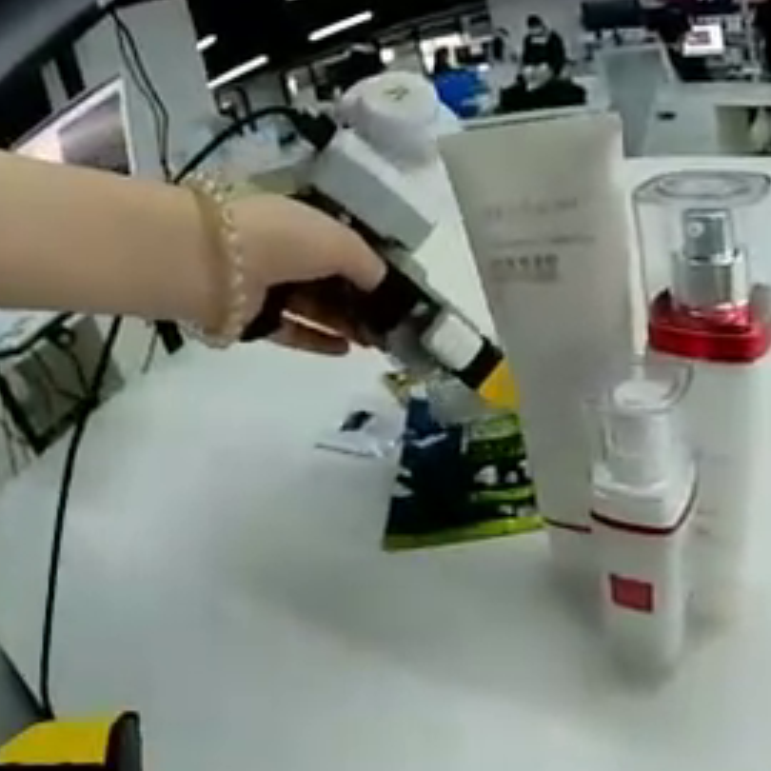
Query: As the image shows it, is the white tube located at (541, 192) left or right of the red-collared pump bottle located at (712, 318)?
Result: left
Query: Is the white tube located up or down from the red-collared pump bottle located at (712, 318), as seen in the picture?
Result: up
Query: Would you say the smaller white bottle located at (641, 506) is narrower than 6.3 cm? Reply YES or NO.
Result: YES
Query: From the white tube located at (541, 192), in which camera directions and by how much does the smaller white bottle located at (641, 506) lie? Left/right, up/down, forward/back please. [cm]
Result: right: 2.6 cm, down: 9.5 cm, back: 1.0 cm
